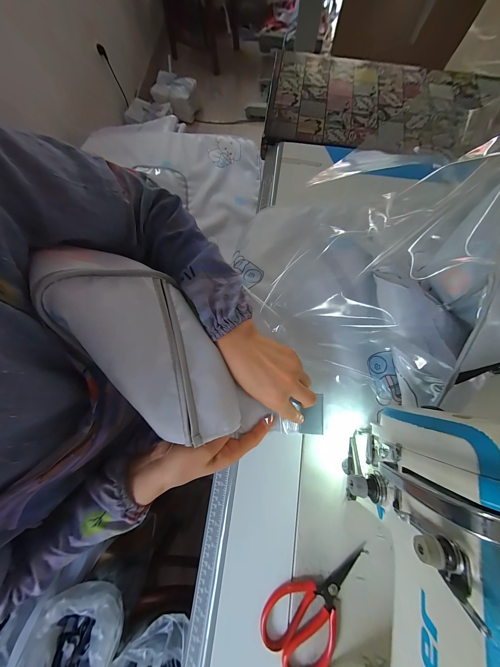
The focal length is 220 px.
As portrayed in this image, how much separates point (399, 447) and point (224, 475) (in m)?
0.246

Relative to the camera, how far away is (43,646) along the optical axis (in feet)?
1.590

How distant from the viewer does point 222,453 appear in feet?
0.907

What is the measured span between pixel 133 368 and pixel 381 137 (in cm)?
66.8

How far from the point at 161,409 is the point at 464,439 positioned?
0.872 feet

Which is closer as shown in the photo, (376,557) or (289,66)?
(376,557)

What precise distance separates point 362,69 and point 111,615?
4.491 feet

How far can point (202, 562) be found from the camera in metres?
0.307

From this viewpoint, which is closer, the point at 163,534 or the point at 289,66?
the point at 289,66

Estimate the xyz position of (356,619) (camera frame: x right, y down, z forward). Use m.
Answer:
(0.135, 0.363, 0.277)

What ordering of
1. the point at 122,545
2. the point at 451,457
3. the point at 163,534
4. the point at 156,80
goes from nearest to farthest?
the point at 451,457 → the point at 122,545 → the point at 163,534 → the point at 156,80

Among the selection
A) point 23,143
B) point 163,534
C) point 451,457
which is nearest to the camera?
point 451,457

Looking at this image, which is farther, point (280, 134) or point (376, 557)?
point (280, 134)

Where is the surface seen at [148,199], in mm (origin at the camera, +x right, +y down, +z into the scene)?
(-124, -164, 266)

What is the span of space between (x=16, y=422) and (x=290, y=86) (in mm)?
766

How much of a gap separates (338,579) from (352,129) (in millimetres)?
800

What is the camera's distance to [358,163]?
0.404 meters

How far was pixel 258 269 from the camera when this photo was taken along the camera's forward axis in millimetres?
370

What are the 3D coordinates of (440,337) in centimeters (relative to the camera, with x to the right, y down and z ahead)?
(26.9, 0.6, 30.7)

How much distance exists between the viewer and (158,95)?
135.0 centimetres

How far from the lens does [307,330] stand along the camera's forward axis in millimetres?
332

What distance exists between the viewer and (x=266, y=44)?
5.698 ft

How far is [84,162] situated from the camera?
0.223 metres
